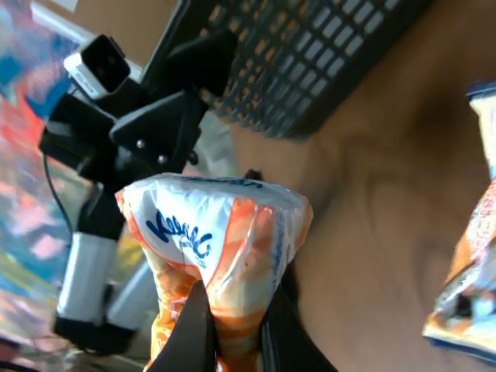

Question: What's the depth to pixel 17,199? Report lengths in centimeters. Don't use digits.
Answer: One hundred seven centimetres

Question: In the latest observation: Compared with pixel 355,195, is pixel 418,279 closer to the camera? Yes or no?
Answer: Yes

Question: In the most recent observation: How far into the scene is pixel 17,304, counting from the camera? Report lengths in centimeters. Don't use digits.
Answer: One hundred forty centimetres

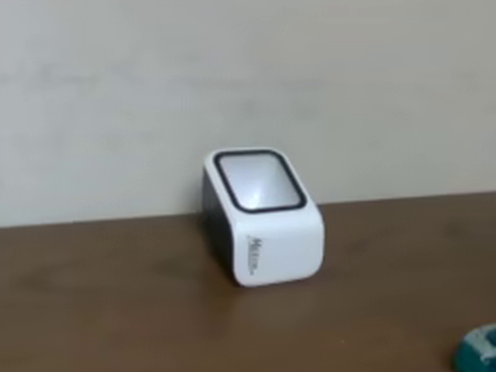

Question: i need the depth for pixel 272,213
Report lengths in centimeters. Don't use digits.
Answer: Fifty-seven centimetres

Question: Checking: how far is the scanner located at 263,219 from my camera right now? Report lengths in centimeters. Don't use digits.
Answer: Fifty-six centimetres

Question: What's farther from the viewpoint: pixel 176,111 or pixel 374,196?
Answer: Pixel 374,196

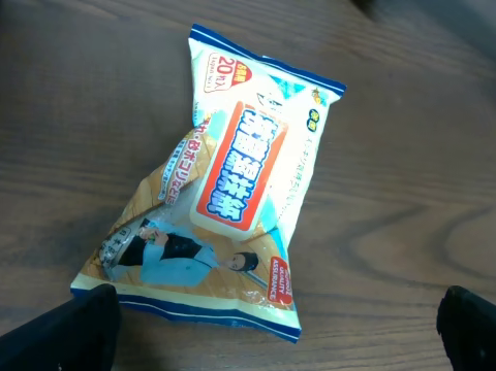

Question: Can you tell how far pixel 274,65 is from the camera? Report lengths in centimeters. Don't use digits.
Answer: Twenty-seven centimetres

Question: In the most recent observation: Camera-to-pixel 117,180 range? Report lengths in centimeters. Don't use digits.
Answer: Twenty-five centimetres

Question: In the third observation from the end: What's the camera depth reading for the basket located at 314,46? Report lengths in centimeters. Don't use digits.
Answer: Forty-six centimetres

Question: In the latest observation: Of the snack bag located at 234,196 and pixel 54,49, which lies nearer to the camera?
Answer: The snack bag located at 234,196

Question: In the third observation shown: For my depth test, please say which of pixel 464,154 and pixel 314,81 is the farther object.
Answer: Pixel 464,154

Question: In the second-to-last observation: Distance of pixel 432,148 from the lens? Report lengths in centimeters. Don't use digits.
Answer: Seventy-eight centimetres

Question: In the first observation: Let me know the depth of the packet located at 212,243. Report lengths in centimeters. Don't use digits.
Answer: Eight centimetres

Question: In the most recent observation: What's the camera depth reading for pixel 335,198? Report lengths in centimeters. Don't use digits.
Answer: Twenty-nine centimetres

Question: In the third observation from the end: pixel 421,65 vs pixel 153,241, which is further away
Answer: Pixel 421,65

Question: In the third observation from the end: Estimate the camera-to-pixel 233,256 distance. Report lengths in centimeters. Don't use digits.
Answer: Eight centimetres

